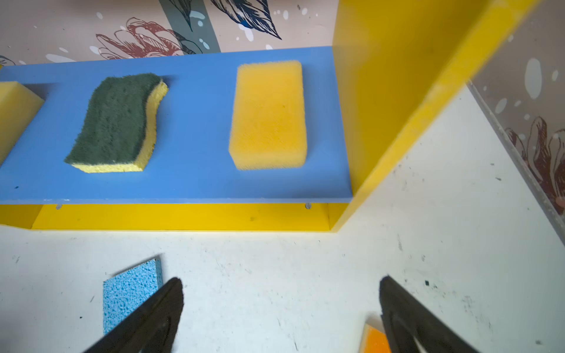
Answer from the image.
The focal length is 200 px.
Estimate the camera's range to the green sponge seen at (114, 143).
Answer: Approximately 19 cm.
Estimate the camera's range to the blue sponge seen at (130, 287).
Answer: Approximately 28 cm.
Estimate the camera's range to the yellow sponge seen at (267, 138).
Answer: Approximately 17 cm.
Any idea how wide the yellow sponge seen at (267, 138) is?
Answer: Roughly 7 cm.
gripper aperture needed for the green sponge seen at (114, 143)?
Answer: Somewhere near 8 cm.
